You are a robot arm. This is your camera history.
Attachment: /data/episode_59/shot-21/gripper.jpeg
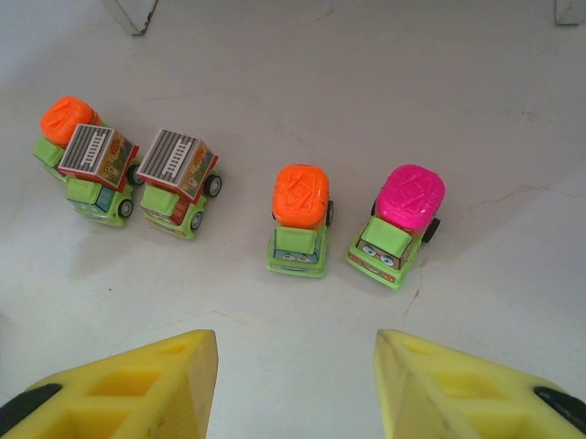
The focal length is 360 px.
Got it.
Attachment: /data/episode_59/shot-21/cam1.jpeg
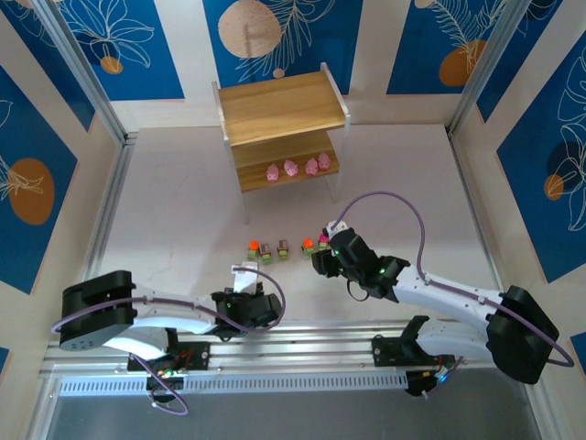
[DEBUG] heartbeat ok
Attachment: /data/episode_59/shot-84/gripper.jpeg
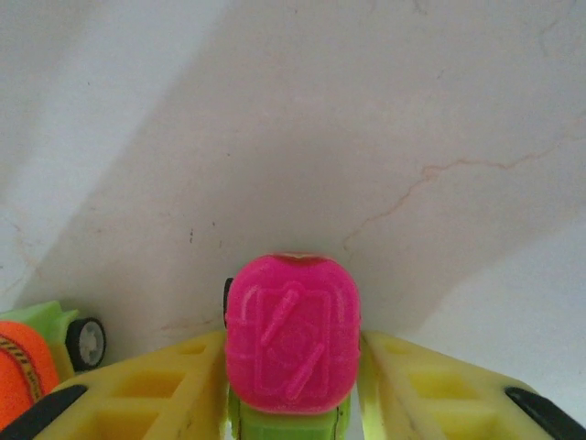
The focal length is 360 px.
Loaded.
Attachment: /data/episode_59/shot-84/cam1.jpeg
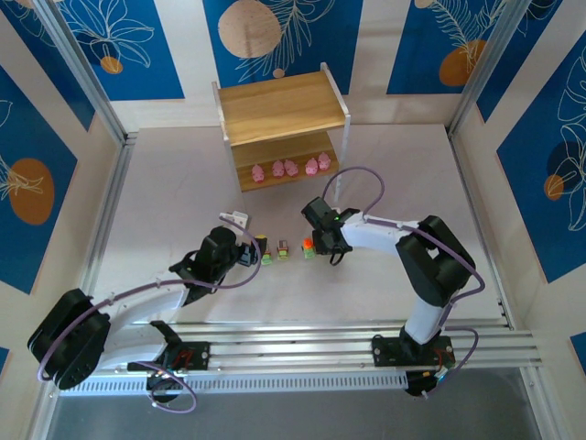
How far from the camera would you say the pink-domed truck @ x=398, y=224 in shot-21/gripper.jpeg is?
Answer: The pink-domed truck @ x=398, y=224 in shot-21/gripper.jpeg lies at roughly 15.3 centimetres from the camera.
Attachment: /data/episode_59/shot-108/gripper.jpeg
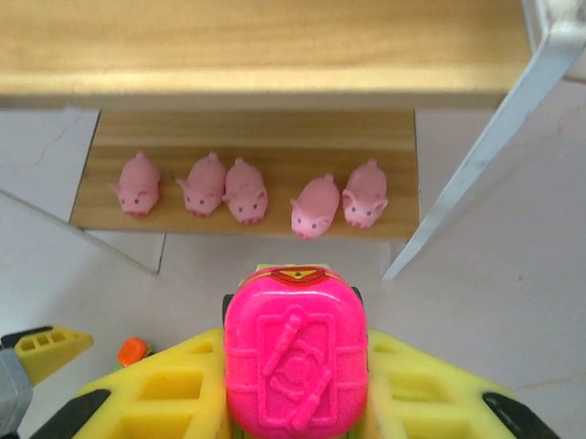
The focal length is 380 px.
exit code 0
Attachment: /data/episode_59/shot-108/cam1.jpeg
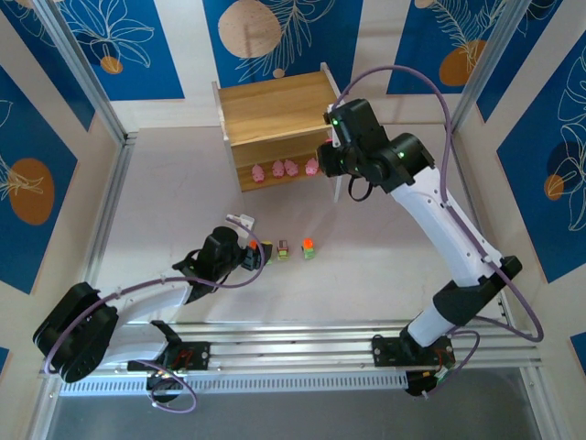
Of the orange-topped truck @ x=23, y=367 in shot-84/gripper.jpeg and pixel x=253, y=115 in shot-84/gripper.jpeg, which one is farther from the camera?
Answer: Of pixel x=253, y=115 in shot-84/gripper.jpeg and the orange-topped truck @ x=23, y=367 in shot-84/gripper.jpeg, the more distant from the viewpoint is pixel x=253, y=115 in shot-84/gripper.jpeg.
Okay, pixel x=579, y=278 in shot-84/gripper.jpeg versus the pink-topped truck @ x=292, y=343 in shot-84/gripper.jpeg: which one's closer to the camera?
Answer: When pixel x=579, y=278 in shot-84/gripper.jpeg and the pink-topped truck @ x=292, y=343 in shot-84/gripper.jpeg are compared by distance to the camera, the closer is the pink-topped truck @ x=292, y=343 in shot-84/gripper.jpeg.
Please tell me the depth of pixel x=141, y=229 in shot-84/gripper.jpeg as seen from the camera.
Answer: Looking through the camera, pixel x=141, y=229 in shot-84/gripper.jpeg is about 9.3 centimetres away.
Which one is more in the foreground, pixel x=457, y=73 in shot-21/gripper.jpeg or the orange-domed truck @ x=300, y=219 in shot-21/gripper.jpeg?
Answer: Of pixel x=457, y=73 in shot-21/gripper.jpeg and the orange-domed truck @ x=300, y=219 in shot-21/gripper.jpeg, the shallower in depth is the orange-domed truck @ x=300, y=219 in shot-21/gripper.jpeg.
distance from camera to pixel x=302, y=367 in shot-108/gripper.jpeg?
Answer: The camera is separated from pixel x=302, y=367 in shot-108/gripper.jpeg by 6.4 centimetres.
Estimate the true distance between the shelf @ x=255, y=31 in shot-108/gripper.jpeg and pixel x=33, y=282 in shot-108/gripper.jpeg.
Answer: The vector from the shelf @ x=255, y=31 in shot-108/gripper.jpeg to pixel x=33, y=282 in shot-108/gripper.jpeg has a length of 47.9 centimetres.
